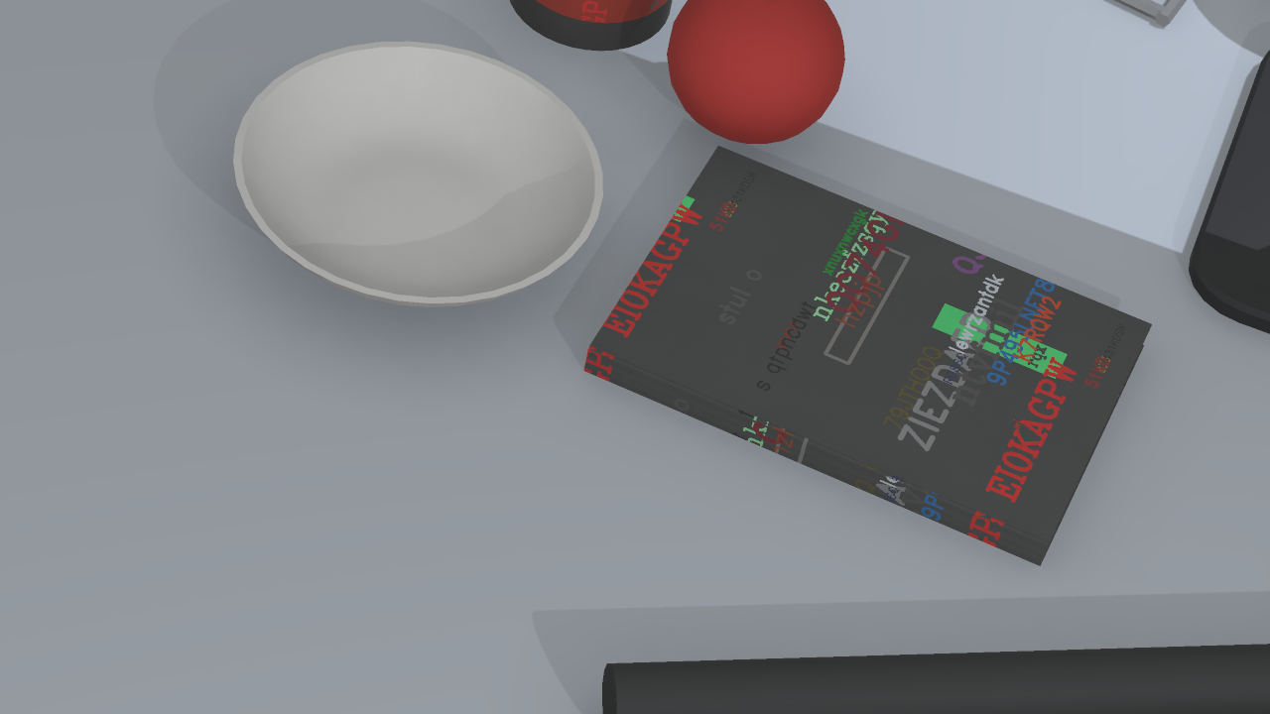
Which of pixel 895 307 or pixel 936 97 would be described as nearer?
pixel 895 307

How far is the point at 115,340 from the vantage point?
1.20m

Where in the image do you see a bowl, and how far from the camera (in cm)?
(418, 174), 127.1 cm

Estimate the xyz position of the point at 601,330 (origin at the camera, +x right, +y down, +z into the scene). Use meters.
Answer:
(-0.012, -0.009, 1.218)

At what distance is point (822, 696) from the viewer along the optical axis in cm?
110.8

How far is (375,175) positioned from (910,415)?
222mm

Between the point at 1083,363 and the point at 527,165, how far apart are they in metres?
0.22

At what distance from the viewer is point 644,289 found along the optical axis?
123.5 cm

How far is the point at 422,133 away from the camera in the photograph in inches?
50.54

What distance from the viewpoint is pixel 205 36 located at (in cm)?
131.0

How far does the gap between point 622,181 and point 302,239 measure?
0.13 meters

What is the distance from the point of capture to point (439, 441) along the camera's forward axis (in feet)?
3.90

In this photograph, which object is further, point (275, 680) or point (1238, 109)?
point (1238, 109)

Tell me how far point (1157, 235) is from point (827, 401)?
0.590ft

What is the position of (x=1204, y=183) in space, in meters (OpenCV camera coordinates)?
(0.225, -0.069, 1.337)

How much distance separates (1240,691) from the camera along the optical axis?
113.8 cm

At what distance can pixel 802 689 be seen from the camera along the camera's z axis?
3.632ft

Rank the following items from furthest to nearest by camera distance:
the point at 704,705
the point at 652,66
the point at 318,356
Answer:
1. the point at 652,66
2. the point at 318,356
3. the point at 704,705
